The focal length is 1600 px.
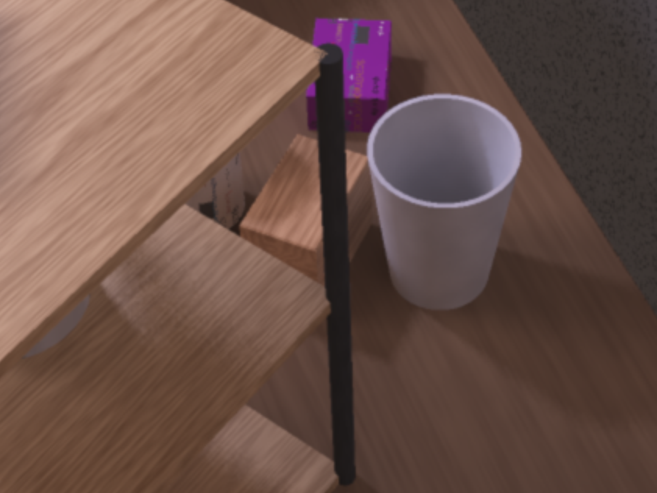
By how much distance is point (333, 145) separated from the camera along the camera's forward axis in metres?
0.656

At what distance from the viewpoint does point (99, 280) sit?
1.846 feet

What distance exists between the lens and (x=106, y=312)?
74.1cm

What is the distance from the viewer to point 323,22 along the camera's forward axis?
3.447 feet

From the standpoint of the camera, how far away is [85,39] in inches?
24.89

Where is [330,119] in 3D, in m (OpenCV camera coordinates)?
(0.001, -0.051, 0.644)

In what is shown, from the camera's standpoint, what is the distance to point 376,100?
3.304ft

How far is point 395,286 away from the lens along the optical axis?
0.948 m

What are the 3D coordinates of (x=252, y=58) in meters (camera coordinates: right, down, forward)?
(-0.030, -0.074, 0.623)

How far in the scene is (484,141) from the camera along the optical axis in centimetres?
90.9

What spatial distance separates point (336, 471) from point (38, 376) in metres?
0.205

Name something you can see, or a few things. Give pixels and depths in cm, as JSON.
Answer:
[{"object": "cup", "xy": [442, 169], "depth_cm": 93.7}, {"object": "box", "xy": [359, 69], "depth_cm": 102.2}]
